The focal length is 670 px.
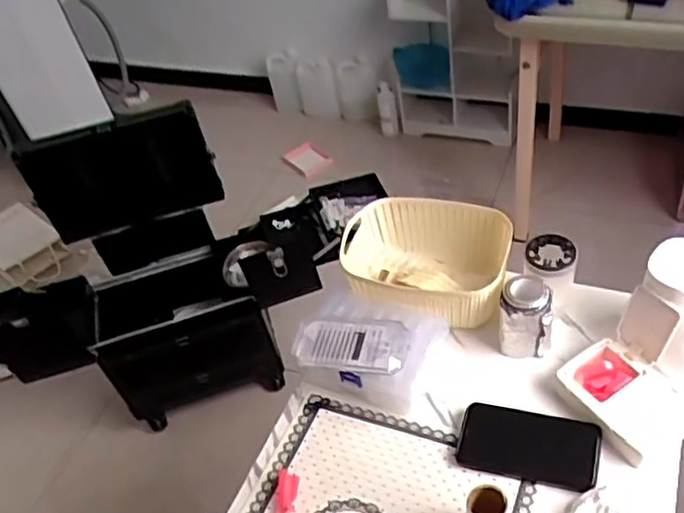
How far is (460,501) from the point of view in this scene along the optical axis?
0.681 meters

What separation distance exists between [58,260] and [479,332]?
164.5cm

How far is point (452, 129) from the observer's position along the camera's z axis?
2345 mm

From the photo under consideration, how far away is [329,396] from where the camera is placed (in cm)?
80.9

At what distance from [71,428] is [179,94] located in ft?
4.896

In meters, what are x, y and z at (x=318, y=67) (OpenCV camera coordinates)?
(-0.075, -0.666, 2.421)

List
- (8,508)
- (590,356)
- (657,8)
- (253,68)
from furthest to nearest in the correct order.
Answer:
(253,68), (8,508), (657,8), (590,356)

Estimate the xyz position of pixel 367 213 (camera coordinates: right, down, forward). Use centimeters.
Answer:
(3.6, -5.6, 89.5)

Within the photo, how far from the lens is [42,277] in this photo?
7.009 ft

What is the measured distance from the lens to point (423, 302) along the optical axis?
80.7 cm

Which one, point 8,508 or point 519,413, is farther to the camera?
point 8,508

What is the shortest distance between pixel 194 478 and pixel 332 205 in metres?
0.768

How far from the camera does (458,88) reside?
2.189m

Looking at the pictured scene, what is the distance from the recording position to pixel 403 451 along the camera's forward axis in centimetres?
73.0

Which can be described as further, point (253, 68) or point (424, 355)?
point (253, 68)

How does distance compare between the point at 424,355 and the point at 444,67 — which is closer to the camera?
the point at 424,355

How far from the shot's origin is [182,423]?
1.695 m

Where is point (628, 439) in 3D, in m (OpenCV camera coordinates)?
(0.304, 0.194, 0.671)

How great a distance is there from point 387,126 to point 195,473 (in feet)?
4.443

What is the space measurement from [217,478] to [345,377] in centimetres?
108.7

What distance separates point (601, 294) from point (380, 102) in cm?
172.1

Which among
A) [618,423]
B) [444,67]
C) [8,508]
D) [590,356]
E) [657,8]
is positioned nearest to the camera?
[618,423]

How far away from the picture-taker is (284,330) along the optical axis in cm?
160.5
